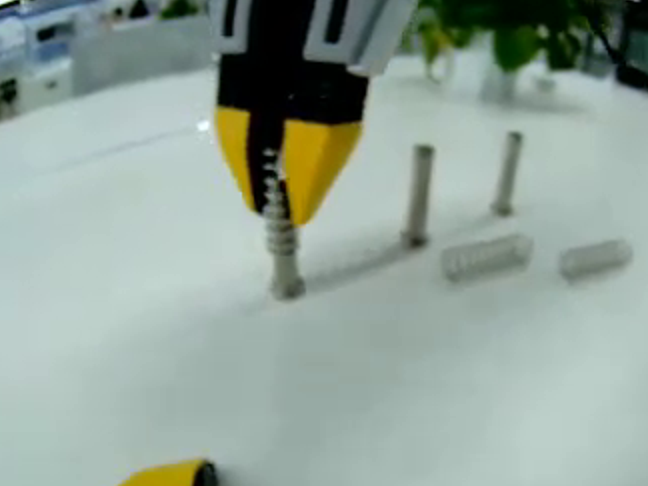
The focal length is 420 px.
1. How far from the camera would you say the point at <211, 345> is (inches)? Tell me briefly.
Looks like 7.0 in.
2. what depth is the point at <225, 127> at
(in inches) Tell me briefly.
About 6.7 in from the camera.
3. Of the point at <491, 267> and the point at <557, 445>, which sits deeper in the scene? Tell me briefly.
Looks like the point at <491, 267>.
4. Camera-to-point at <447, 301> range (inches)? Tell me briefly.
I'd estimate 7.7 in.
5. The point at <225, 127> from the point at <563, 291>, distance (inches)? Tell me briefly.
The distance is about 7.3 in.
